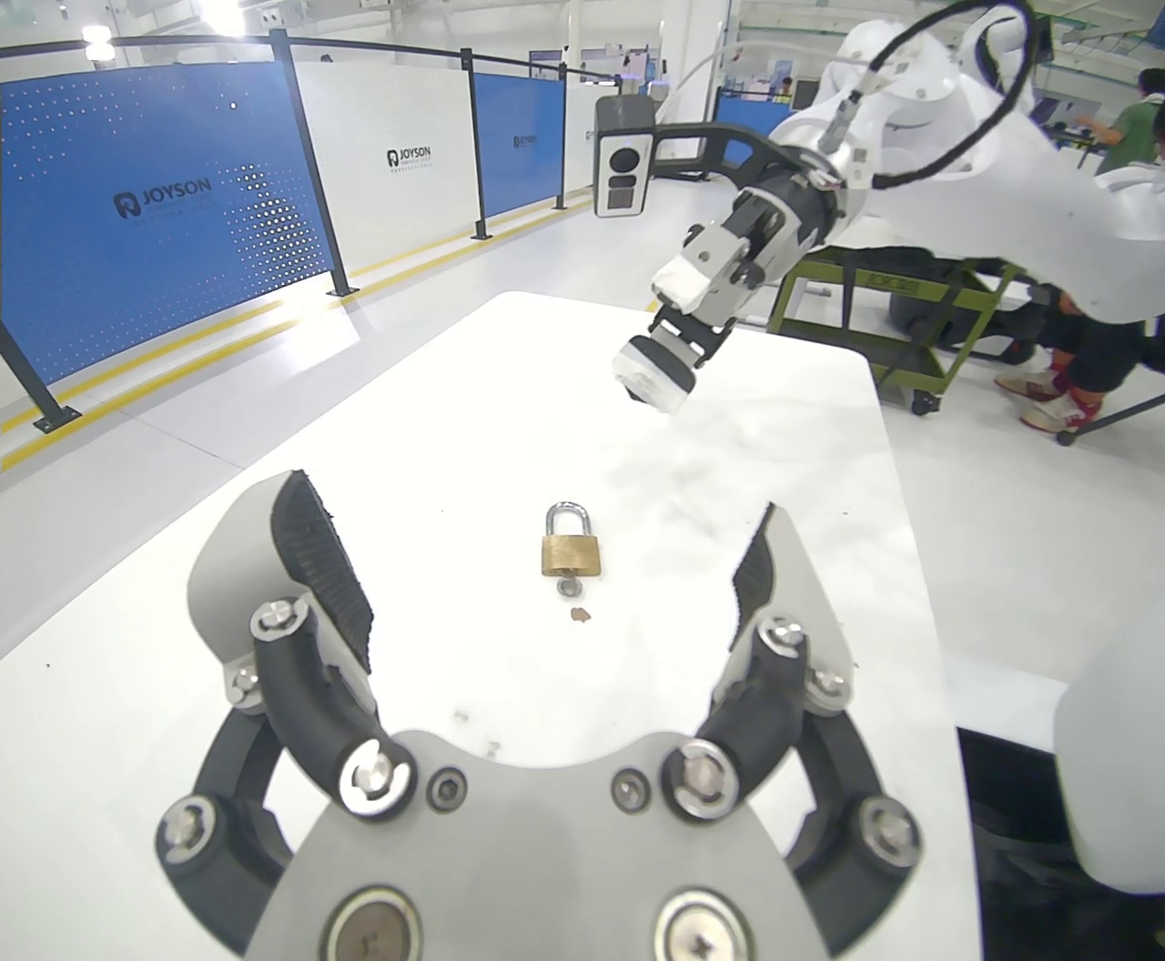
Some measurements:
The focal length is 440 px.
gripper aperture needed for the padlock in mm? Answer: Maybe 41 millimetres.
